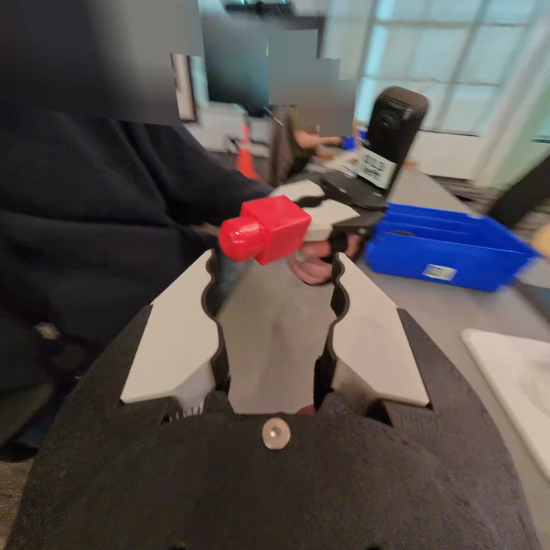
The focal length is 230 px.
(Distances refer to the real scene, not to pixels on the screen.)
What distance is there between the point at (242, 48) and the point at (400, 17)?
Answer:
2.62 metres
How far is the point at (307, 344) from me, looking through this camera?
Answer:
0.35 metres
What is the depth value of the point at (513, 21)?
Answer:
3.34 metres
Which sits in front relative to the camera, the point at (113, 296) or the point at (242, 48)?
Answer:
the point at (113, 296)
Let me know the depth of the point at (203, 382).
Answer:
0.07 metres
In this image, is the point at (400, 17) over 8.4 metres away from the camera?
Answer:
nope
